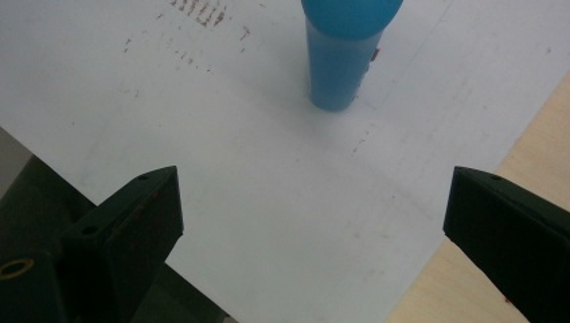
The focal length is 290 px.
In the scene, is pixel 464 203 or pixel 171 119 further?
pixel 171 119

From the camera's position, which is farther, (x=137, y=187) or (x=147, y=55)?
(x=147, y=55)

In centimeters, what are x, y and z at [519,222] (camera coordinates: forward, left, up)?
(6.9, -5.6, -1.5)

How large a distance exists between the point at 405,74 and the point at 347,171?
4.37 inches

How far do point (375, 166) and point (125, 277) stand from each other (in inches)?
9.92

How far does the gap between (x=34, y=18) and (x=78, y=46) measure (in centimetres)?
6.6

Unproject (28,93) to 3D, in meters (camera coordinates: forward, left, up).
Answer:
(0.329, 0.290, 0.076)

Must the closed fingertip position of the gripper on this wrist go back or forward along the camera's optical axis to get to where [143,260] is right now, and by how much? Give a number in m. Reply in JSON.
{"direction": "back", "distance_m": 0.040}

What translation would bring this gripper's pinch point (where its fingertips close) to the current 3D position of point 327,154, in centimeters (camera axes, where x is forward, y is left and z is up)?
(17.7, -3.3, 1.3)

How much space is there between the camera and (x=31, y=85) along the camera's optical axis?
1.080 feet

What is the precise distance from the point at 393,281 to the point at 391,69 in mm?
205

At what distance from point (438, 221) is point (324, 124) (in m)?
0.141

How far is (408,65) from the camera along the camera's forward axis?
28.6cm

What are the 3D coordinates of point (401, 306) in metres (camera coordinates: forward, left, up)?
(0.272, -0.109, -0.136)

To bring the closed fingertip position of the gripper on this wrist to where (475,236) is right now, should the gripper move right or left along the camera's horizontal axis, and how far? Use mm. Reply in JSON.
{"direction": "right", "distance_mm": 46}

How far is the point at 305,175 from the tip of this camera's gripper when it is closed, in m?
0.179

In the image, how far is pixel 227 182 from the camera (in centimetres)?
29.9

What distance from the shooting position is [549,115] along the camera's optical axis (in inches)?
10.58

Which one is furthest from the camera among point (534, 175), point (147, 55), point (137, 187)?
point (147, 55)

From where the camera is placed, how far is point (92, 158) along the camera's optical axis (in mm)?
316

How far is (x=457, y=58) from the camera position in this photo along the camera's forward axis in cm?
28.1

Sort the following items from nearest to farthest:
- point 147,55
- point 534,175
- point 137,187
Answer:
point 137,187
point 534,175
point 147,55

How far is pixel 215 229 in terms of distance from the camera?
0.297m

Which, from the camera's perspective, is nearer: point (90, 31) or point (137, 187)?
point (137, 187)

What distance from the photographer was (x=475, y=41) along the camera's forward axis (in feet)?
0.920

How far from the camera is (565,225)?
0.062 metres

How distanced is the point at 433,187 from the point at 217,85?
0.780 feet
